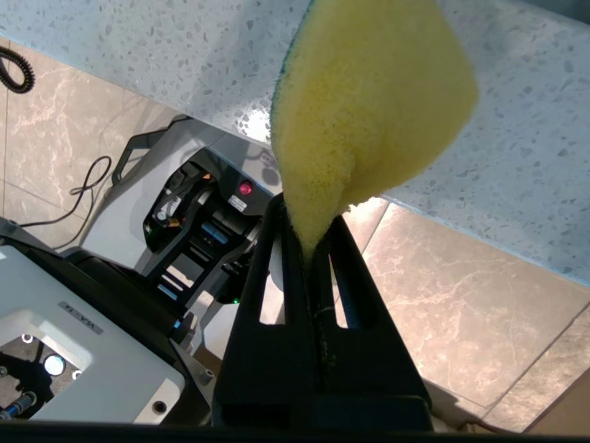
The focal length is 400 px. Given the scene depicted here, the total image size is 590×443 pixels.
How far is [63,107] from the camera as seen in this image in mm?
1178

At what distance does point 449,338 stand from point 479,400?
0.25 metres

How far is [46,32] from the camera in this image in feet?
0.69

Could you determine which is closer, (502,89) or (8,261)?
(502,89)

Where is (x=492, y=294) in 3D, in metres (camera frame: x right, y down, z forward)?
(0.540, 0.201, 1.136)

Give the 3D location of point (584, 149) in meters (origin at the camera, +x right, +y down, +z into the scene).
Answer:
(0.128, -0.032, 0.186)

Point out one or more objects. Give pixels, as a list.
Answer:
- yellow sponge [367,116]

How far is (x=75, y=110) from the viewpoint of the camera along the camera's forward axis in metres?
1.17

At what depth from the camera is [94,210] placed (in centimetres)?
128.6

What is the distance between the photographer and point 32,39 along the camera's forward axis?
21.3 cm

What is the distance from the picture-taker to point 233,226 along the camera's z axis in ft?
3.14

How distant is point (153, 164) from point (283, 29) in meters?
0.80

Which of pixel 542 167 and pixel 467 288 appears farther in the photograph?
pixel 467 288

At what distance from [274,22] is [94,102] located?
3.808ft

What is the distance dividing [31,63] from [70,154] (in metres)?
0.29

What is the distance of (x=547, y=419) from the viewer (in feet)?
4.03

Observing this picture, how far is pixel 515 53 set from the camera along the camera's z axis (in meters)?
0.18

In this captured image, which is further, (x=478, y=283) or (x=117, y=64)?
(x=478, y=283)
